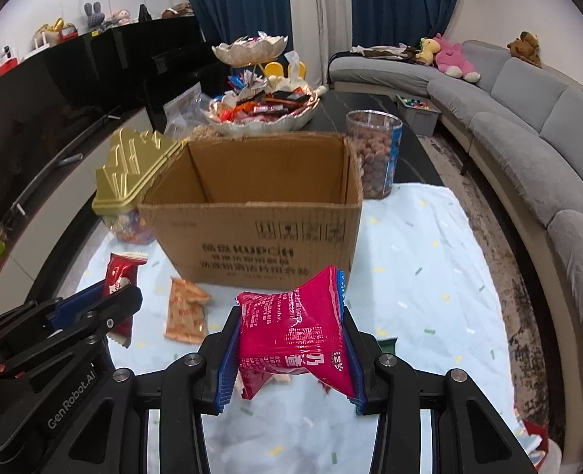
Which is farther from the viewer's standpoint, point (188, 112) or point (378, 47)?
point (378, 47)

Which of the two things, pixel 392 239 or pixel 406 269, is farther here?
pixel 392 239

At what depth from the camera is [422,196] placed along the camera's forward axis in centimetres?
42.5

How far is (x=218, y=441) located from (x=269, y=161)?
1.193 feet

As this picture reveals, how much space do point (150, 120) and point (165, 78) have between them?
13.81 inches

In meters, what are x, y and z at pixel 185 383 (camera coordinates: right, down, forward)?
(-0.031, 0.043, 0.059)

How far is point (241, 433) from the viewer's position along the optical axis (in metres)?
0.204

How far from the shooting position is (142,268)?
369 millimetres

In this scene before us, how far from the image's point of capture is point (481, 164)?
3.042ft

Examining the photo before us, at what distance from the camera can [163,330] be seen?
0.961 feet

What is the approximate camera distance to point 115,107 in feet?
4.297

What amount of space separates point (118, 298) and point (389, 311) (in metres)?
0.291

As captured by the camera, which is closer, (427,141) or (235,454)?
(235,454)

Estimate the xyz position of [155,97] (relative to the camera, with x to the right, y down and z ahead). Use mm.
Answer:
(-992, -1038, 1425)

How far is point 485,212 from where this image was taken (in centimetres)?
94.4

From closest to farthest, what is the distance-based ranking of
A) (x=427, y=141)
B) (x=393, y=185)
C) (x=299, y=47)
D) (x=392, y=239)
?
(x=392, y=239)
(x=393, y=185)
(x=427, y=141)
(x=299, y=47)

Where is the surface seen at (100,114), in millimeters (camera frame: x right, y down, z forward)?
(-1354, -889, 1224)

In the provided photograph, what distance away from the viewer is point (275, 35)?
1853 millimetres

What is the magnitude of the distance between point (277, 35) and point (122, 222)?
8.066ft

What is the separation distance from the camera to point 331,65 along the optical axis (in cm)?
160.8

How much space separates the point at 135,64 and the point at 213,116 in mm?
1453

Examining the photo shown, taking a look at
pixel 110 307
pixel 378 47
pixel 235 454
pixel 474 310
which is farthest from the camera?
pixel 378 47

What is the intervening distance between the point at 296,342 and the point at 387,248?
0.311m
